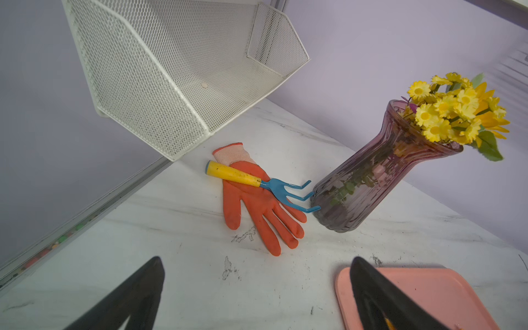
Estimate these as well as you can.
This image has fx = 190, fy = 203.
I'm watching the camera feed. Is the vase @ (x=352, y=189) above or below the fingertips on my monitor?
In the shot, the vase @ (x=352, y=189) is above the fingertips.
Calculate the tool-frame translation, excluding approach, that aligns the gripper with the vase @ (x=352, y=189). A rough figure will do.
In the gripper's own frame, pointing the fingers straight at the vase @ (x=352, y=189) calls for a shift of 15 centimeters right and 8 centimeters down.
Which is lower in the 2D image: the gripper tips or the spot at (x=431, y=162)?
In the 2D image, the gripper tips appear lower than the spot at (x=431, y=162).
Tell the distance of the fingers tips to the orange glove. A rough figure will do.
The gap is 23 centimeters.
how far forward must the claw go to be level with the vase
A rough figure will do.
About 18 centimeters.
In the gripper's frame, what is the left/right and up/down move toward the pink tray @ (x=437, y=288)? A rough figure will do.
The gripper should go 33 centimeters right and 26 centimeters down.
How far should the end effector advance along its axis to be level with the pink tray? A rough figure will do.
That'd be 14 centimeters.
